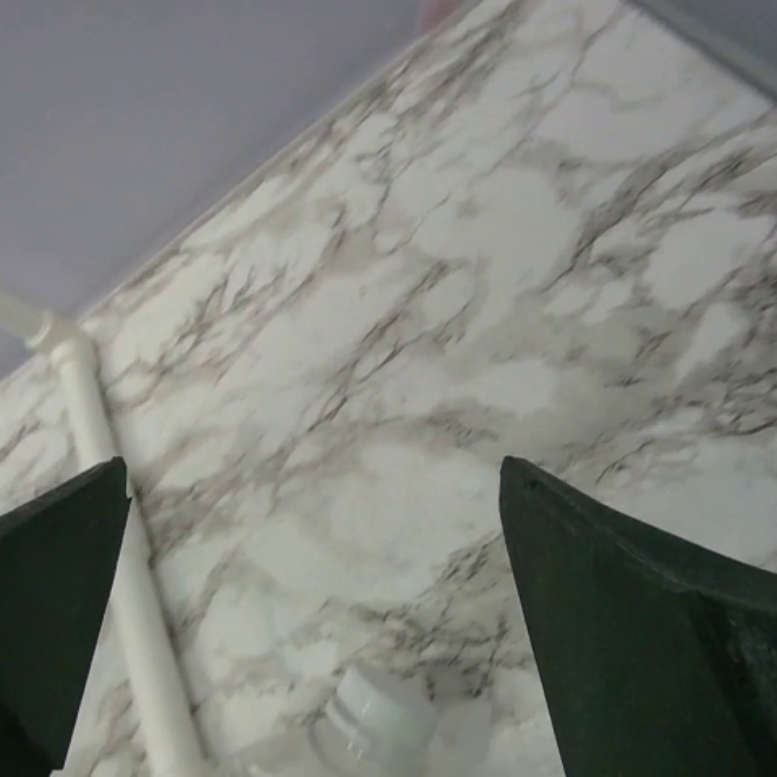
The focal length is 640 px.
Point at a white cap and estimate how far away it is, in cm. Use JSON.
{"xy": [386, 719], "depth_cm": 22.8}
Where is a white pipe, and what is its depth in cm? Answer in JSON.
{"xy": [159, 696], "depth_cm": 33.4}
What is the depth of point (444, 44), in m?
0.452
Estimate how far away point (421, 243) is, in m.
0.388
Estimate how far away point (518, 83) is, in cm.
39.8
